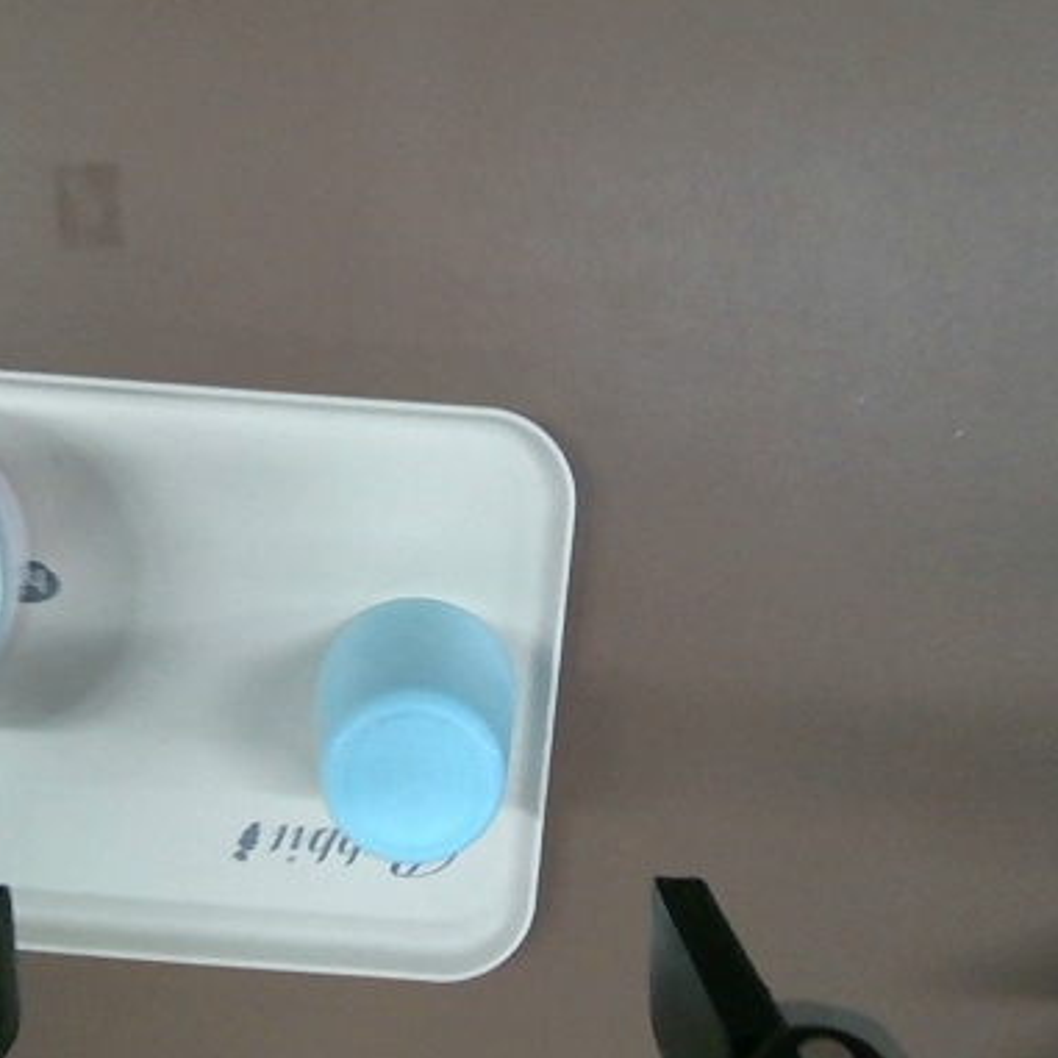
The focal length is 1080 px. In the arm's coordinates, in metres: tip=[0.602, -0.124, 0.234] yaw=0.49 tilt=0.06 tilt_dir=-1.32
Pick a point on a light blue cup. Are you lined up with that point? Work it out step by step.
Light blue cup: at (412, 678)
Where the gripper would land: (386, 572)
Error right in the picture: about 0.010 m
Error up in the picture: about -0.019 m
Picture right, in the arm's axes = (cos(yaw), sin(yaw)) = (cos(0.49), sin(0.49)) = (0.882, 0.471)
Picture up, in the arm's axes = (-sin(yaw), cos(yaw)) = (-0.471, 0.882)
Move = error right * picture right + error up * picture up = 0.010 * (0.882, 0.471) + (-0.019) * (-0.471, 0.882) = (0.018, -0.012) m
New position = tip + move = (0.602, -0.124) + (0.018, -0.012) = (0.620, -0.136) m
Length of the move = sqrt(0.018^2 + (-0.012)^2) = 0.022 m
Lined up (within 0.02 m)? 0.022 >= 0.02, so no
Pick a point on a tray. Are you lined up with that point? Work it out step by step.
Tray: at (123, 776)
Where the gripper would land: (386, 572)
Error right in the picture: about -0.102 m
Error up in the picture: about -0.077 m
Picture right, in the arm's axes = (cos(yaw), sin(yaw)) = (cos(0.49), sin(0.49)) = (0.882, 0.471)
Picture up, in the arm's axes = (-sin(yaw), cos(yaw)) = (-0.471, 0.882)
Move = error right * picture right + error up * picture up = -0.102 * (0.882, 0.471) + (-0.077) * (-0.471, 0.882) = (-0.054, -0.116) m
New position = tip + move = (0.602, -0.124) + (-0.054, -0.116) = (0.548, -0.240) m
Length of the move = sqrt((-0.054)^2 + (-0.116)^2) = 0.128 m
Lined up (within 0.02 m)? 0.128 >= 0.02, so no
